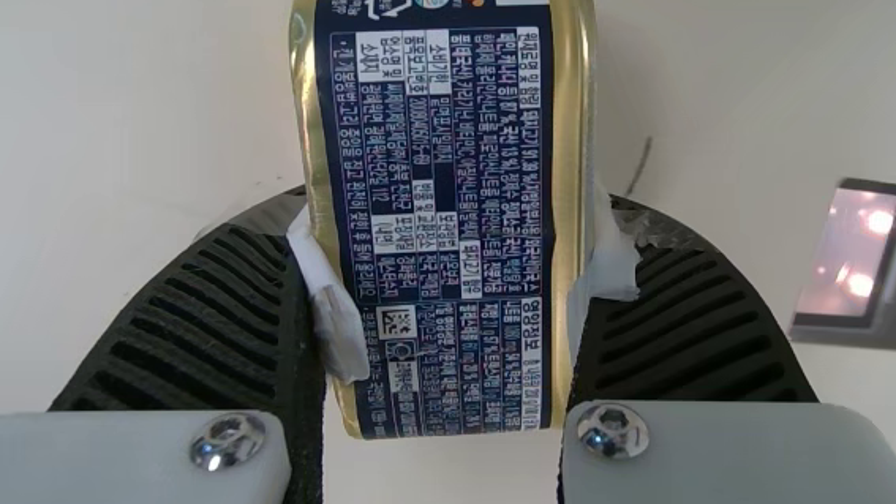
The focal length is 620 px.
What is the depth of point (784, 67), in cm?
18.1
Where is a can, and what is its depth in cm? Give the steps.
Position in the image: (444, 97)
Endpoints: (312, 219), (592, 192)
Size in pixels = sqrt((592 - 312)^2 + (219 - 192)^2) = 281 px
Physical size ≈ 4.4 cm
Distance = focal length * physical size / size in pixels = 620 * 4.4 / 281 = 9.7 cm
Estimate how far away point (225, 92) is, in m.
0.160
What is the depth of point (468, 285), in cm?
10.2
